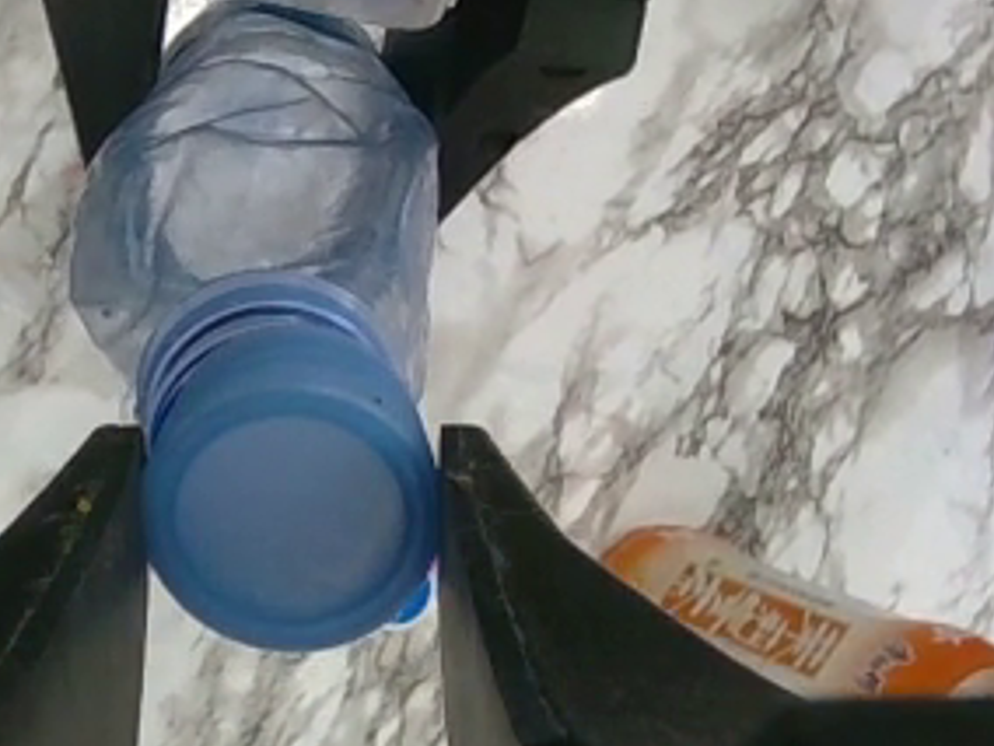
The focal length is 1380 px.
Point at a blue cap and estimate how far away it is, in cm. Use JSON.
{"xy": [285, 516], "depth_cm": 14.0}
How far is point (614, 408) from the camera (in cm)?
53.6
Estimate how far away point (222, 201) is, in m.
0.206
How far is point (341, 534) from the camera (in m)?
0.141
